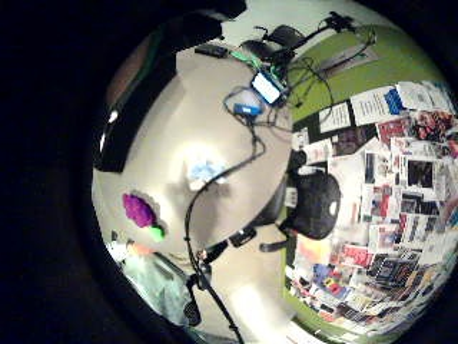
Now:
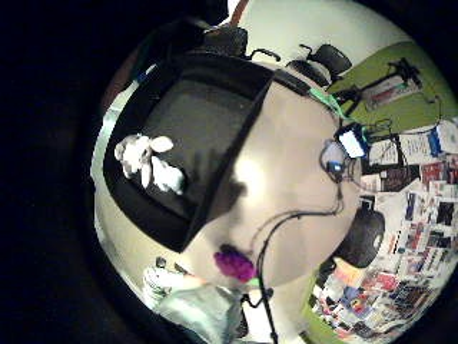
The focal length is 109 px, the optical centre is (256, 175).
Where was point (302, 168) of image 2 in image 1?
[200, 110]
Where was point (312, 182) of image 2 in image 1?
[211, 123]
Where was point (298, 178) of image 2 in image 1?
[193, 119]
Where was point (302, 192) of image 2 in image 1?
[198, 132]
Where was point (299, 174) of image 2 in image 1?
[196, 115]
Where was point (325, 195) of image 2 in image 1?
[230, 137]
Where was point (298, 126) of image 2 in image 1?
[203, 80]
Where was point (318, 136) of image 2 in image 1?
[226, 85]
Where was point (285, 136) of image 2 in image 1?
[187, 88]
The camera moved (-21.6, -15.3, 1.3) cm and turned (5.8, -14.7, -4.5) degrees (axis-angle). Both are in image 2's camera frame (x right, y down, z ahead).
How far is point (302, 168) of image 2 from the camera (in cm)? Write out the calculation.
In image 1: (200, 110)
Lens distortion: too large to triangulate
Estimated depth ~ 30.7 cm
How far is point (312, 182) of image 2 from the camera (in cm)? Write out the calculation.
In image 1: (211, 123)
Lens distortion: too large to triangulate
Estimated depth ~ 31.0 cm
